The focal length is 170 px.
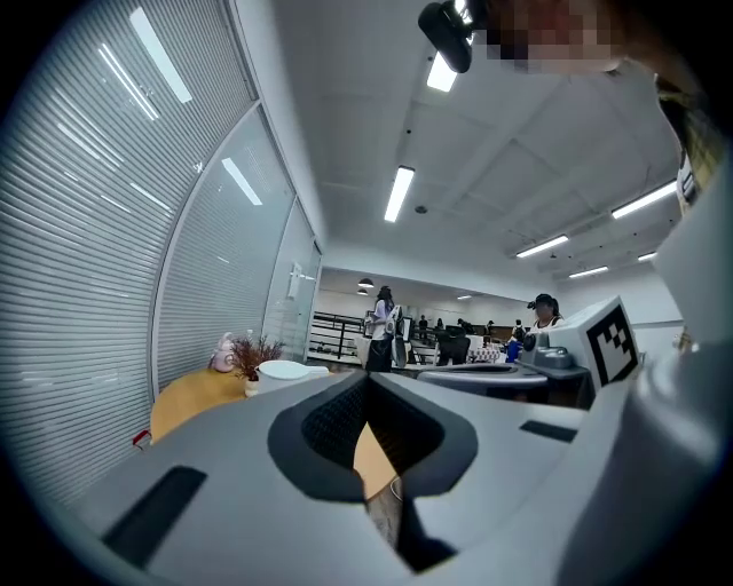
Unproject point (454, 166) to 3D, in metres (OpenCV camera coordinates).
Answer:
(1.441, -2.065, 2.327)

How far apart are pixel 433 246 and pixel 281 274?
363.6 centimetres

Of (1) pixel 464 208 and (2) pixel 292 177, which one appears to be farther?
(1) pixel 464 208

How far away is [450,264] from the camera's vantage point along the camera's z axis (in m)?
4.12

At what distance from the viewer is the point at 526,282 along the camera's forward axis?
4.38m

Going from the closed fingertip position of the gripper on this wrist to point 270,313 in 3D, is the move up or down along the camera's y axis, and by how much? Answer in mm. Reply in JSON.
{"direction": "down", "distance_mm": 179}

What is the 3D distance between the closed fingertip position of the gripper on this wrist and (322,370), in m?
0.44

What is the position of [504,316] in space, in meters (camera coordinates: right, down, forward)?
(4.643, 0.879, 4.920)

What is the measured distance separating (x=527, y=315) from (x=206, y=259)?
297.05 inches

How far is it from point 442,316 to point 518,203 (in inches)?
145.21

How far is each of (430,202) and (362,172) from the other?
60.25 inches

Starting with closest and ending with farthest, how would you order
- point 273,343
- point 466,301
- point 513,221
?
point 273,343 < point 513,221 < point 466,301

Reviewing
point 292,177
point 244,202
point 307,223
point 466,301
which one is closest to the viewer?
point 244,202

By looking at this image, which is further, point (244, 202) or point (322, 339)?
point (322, 339)

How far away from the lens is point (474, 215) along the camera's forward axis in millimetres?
3406

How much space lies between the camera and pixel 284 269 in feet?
6.00

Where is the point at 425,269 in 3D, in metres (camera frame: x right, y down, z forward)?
(1.405, -0.510, 4.028)

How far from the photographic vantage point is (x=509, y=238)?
12.654 feet

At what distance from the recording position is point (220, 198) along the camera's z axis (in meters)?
0.72

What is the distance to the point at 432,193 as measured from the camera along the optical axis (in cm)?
304.6

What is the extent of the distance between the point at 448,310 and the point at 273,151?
219.93 inches

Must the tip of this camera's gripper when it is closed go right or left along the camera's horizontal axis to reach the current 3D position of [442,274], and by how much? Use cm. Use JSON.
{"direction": "right", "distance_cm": 185.9}

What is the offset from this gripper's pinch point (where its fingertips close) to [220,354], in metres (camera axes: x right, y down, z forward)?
(-0.731, 0.261, 0.563)

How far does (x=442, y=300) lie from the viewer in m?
5.21

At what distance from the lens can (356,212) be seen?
12.756 feet

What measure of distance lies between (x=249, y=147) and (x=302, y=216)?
1311mm

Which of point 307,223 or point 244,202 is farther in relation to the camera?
point 307,223
